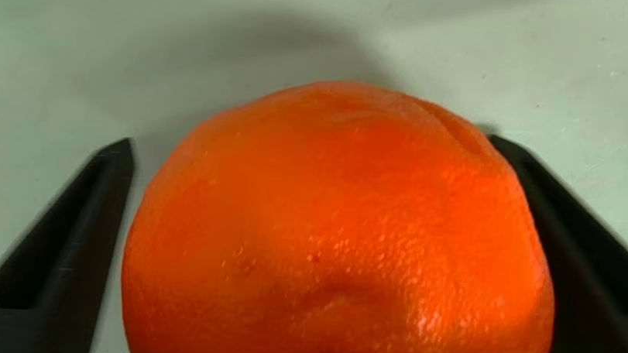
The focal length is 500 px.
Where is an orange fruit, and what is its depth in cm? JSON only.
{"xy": [338, 289], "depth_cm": 6.0}
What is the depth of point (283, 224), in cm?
6.2
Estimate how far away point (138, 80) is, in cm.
12.9
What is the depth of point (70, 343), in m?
0.081
